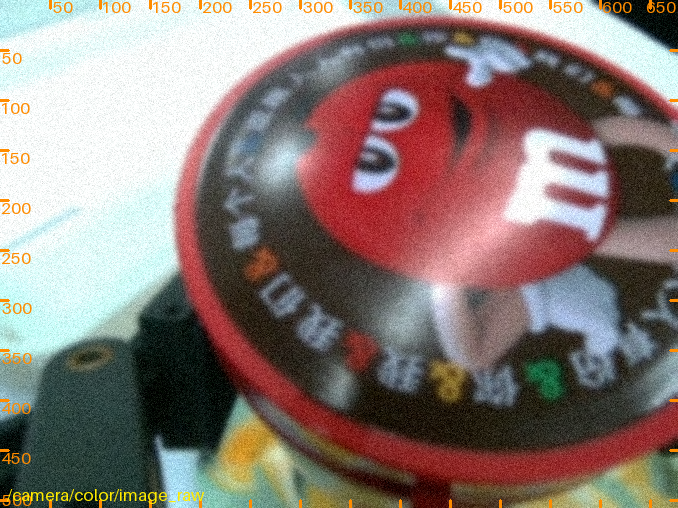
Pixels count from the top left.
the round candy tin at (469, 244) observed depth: 6.8 cm
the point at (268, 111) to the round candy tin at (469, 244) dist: 4.4 cm
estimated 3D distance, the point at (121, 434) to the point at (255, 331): 2.2 cm
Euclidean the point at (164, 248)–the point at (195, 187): 15.4 cm
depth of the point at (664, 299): 6.3 cm
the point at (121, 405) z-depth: 6.8 cm
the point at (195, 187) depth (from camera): 7.7 cm
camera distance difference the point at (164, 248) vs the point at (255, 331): 15.5 cm
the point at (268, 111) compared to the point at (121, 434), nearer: The point at (121, 434)
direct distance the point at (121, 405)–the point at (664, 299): 8.0 cm
